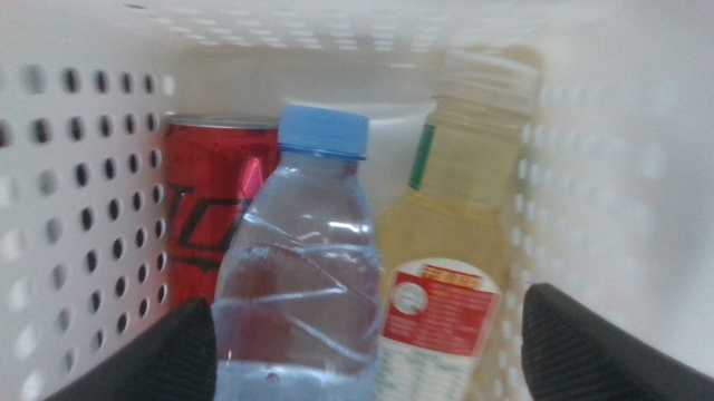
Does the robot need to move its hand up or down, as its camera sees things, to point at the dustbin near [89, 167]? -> up
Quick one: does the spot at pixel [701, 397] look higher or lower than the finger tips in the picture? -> lower
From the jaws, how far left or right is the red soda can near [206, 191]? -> 2.8 inches to the left
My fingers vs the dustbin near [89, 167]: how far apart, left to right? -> 4.2 inches to the left
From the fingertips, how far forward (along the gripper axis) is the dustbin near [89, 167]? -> 3.4 inches
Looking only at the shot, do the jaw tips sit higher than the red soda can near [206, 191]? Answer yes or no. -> no
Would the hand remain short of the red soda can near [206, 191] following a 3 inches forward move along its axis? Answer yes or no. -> yes
